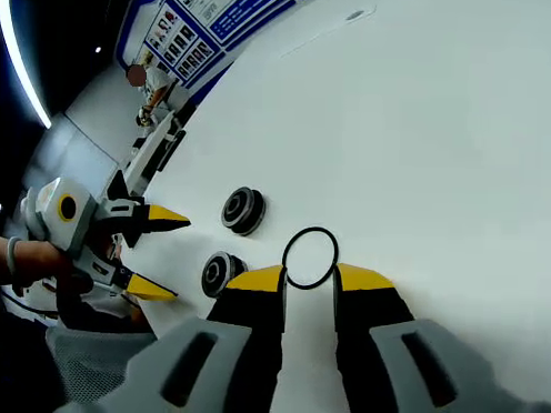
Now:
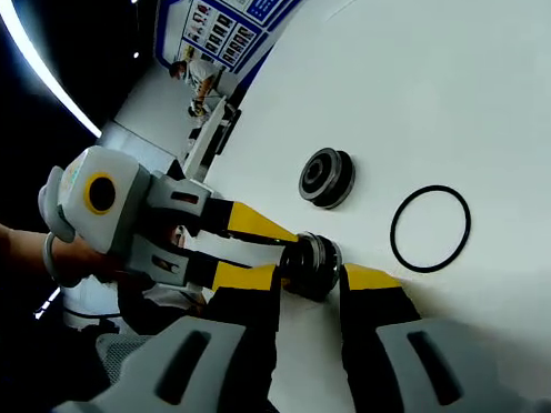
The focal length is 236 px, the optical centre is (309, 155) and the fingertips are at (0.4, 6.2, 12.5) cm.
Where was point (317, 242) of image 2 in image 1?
[230, 261]
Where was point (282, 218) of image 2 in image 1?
[207, 238]
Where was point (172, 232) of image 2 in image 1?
[110, 242]
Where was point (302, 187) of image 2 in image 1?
[223, 216]
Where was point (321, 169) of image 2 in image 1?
[238, 203]
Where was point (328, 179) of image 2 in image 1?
[242, 212]
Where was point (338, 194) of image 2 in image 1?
[250, 224]
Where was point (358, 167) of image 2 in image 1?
[268, 204]
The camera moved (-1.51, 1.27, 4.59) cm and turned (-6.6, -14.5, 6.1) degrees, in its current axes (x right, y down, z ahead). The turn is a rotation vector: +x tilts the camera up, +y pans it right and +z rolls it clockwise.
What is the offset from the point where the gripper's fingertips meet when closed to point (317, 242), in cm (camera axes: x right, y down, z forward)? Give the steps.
Same point in image 1: (230, 261)
Lens distortion: too large to triangulate
Depth ≈ 13.3 cm
Right of the camera ≈ 0.4 cm
Down from the camera ≈ 5.1 cm
Offset = (right, down, depth) - fingertips = (0.4, 5.1, 13.3) - (0.4, 6.2, 12.5) = (0.0, -1.1, 0.8) cm
Is that point where the fingertips would close? maybe
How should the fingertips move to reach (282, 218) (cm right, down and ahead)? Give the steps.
Same point in image 1: (207, 238)
Lens distortion: too large to triangulate
Depth ≈ 21.1 cm
Right of the camera ≈ -2.5 cm
Down from the camera ≈ 5.8 cm
Offset = (right, down, depth) - fingertips = (-2.5, 5.8, 21.1) - (0.4, 6.2, 12.5) = (-2.9, -0.4, 8.6) cm
Is that point where the fingertips would close? no
